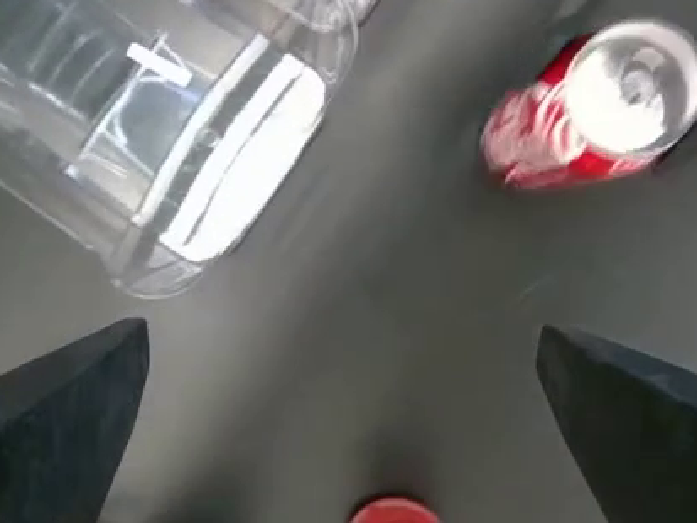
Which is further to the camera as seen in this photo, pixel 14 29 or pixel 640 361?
pixel 14 29

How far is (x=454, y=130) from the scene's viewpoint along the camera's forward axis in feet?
1.183

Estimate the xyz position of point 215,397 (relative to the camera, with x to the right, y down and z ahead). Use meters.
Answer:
(-0.089, 0.090, 0.358)

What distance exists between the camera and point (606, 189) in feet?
1.198

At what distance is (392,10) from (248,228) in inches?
6.68

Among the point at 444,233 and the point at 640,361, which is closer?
the point at 640,361

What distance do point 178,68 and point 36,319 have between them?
0.195 m

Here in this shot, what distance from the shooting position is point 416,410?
1.191 feet

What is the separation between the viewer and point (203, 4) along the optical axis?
13.65 inches

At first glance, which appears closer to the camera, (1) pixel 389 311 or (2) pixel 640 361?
(2) pixel 640 361

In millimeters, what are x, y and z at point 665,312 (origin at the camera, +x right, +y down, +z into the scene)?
(201, 33, 368)

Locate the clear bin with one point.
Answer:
[86,107]

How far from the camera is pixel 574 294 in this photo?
1.200 ft

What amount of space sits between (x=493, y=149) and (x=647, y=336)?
157mm

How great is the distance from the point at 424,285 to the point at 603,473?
0.270 meters

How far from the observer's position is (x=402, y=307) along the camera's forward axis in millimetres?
361

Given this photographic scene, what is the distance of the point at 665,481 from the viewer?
0.263 ft

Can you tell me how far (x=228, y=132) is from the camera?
0.350 m
